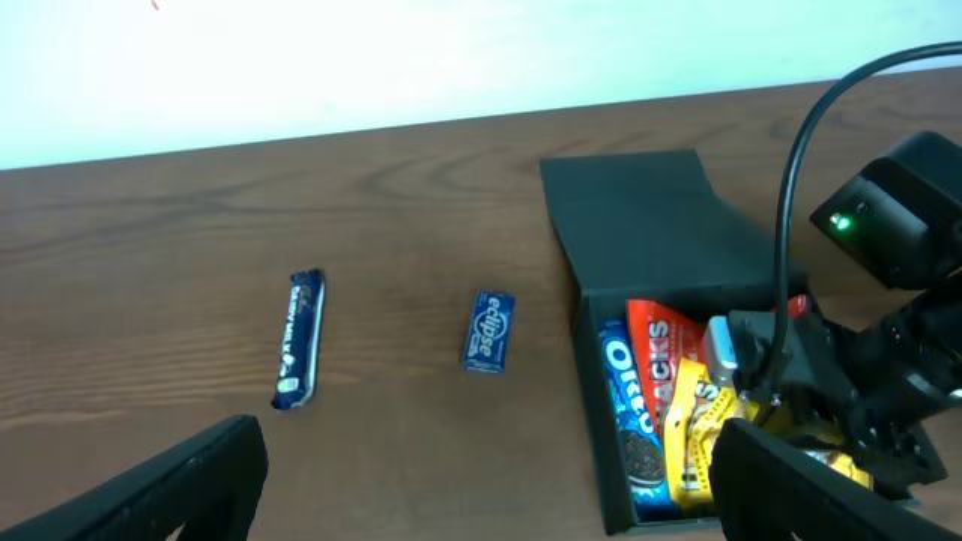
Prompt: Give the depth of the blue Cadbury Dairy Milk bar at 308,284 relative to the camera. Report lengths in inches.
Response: From where the picture was taken, the blue Cadbury Dairy Milk bar at 308,284 is about 19.6 inches away.

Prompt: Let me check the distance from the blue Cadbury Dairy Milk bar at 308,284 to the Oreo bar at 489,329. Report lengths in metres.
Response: In the real scene, the blue Cadbury Dairy Milk bar at 308,284 and the Oreo bar at 489,329 are separated by 0.191 metres, point to point.

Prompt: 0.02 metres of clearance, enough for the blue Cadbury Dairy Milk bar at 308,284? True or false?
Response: false

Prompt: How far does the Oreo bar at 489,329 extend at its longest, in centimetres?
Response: The span of the Oreo bar at 489,329 along its longest direction is 8.0 centimetres.

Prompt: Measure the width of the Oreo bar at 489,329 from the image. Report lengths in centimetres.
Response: To grasp the Oreo bar at 489,329, the gripper must open about 3.8 centimetres.

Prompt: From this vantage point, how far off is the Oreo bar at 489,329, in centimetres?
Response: Measured from the camera, the Oreo bar at 489,329 is 46.5 centimetres away.

